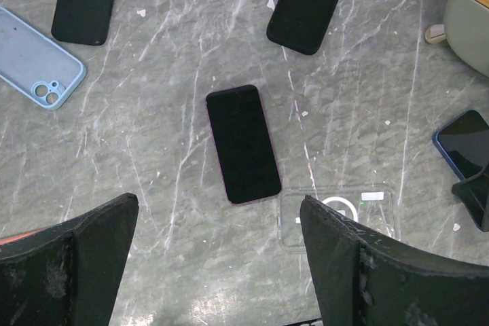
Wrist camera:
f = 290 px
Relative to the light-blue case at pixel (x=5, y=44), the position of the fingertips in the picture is lower.
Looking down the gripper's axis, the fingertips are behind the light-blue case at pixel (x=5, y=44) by 0.282 meters.
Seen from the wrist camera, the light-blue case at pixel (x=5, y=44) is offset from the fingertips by 0.294 meters left.
